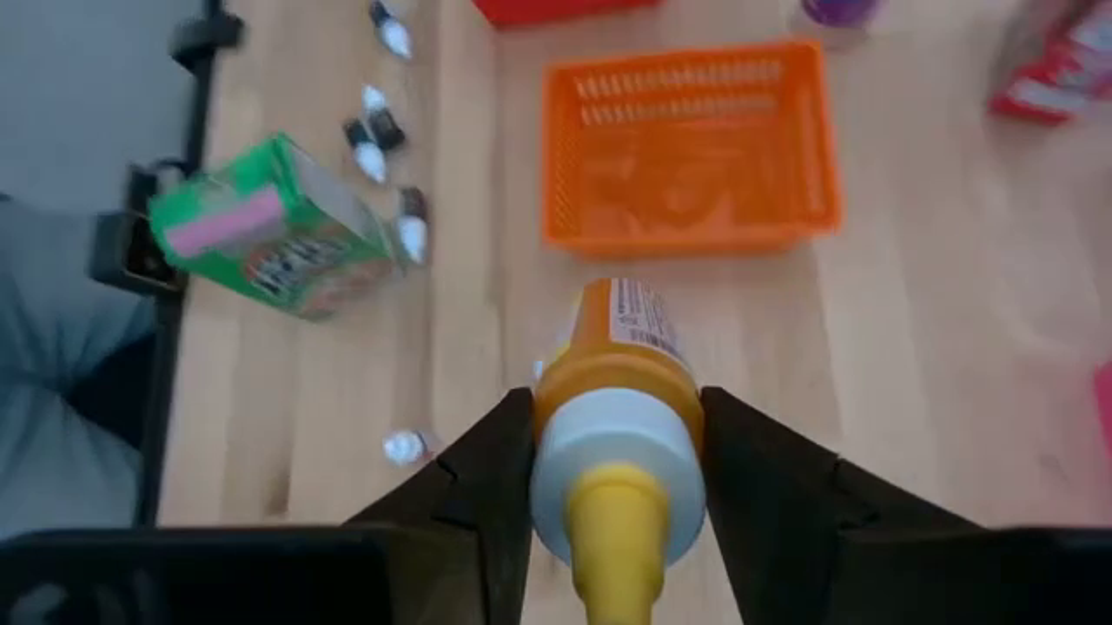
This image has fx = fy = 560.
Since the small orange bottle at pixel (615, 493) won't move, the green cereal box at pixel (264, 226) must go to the right in the image to meet it.
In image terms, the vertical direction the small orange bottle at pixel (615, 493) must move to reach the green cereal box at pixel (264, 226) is up.
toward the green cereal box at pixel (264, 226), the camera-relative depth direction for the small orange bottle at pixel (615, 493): farther
